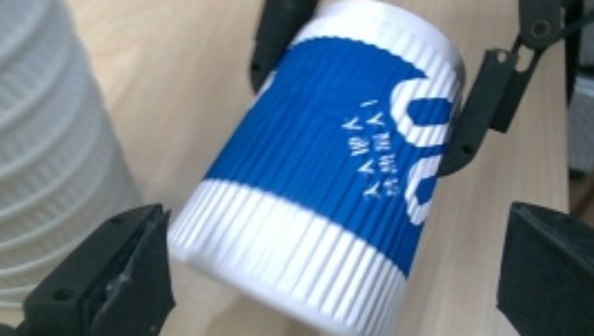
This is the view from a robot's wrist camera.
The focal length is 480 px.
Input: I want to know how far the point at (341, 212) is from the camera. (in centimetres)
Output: 11.6 cm
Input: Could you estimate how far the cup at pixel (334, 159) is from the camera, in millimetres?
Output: 121 mm
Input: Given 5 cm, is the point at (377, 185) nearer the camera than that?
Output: no
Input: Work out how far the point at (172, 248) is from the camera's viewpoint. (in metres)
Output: 0.125 m
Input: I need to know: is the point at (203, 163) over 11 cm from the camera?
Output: yes
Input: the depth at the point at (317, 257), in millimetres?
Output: 112 mm
